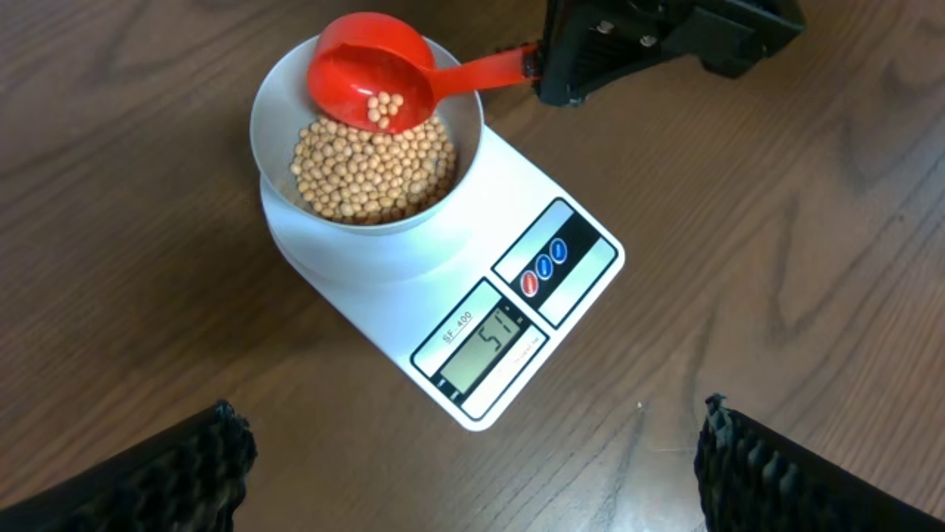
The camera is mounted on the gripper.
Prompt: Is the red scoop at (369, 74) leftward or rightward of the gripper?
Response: left

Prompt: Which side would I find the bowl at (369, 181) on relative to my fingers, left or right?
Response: left

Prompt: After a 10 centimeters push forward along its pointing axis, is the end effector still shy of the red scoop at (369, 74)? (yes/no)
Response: yes

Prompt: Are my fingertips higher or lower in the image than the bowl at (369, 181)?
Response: lower

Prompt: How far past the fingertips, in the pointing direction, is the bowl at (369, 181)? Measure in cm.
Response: 19.6 centimeters

